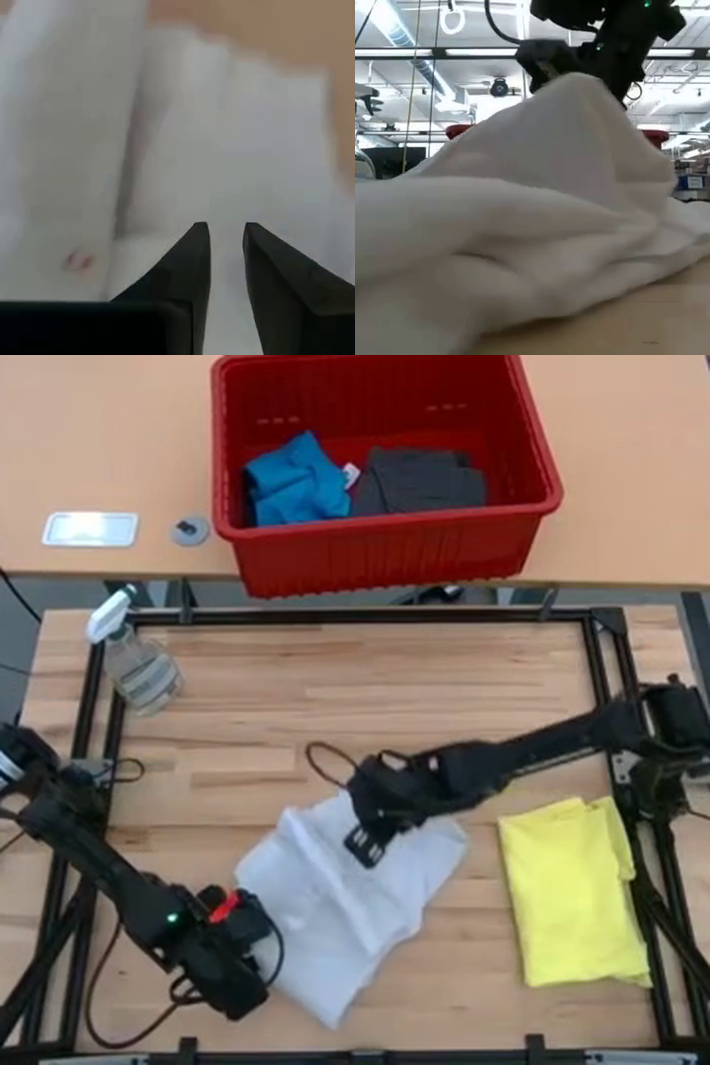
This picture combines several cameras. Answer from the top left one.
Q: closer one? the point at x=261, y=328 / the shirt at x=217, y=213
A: point at x=261, y=328
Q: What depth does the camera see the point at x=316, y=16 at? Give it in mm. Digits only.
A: 162
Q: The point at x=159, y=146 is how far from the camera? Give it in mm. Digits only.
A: 187
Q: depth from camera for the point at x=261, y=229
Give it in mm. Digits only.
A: 95
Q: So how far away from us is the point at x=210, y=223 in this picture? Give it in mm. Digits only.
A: 174
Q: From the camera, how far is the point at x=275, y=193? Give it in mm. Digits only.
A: 163
